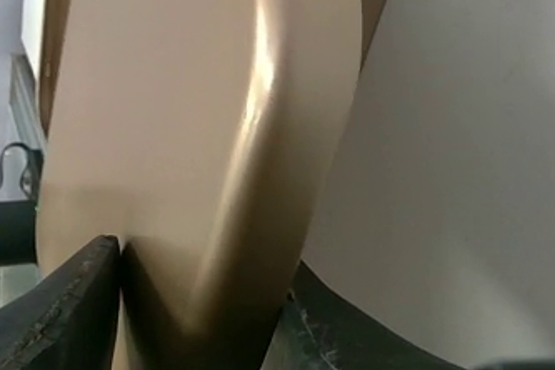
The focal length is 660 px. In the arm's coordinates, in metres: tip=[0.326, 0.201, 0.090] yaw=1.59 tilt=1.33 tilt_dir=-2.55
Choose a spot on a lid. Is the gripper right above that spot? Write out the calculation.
Lid: pixel (204, 94)
Going straight down, the gripper lands at: (416, 238)
Error right in the picture ~ 0.044 m (measured in the arm's xy plane; from this camera angle, the point appears left of the landing spot)
Error up in the picture ~ 0.026 m
Picture right, in the arm's axes = (cos(yaw), sin(yaw)) = (cos(1.59), sin(1.59)) = (-0.019, 1.000)
Picture up, in the arm's axes = (-sin(yaw), cos(yaw)) = (-1.000, -0.019)
Move = error right * picture right + error up * picture up = 0.044 * (-0.019, 1.000) + 0.026 * (-1.000, -0.019) = (-0.027, 0.044) m
Goal = tip + move = (0.326, 0.201) + (-0.027, 0.044) = (0.299, 0.245) m
Distance to move = sqrt((-0.027)**2 + 0.044**2) = 0.052 m
Lined up (within 0.02 m)? 0.052 >= 0.02, so no
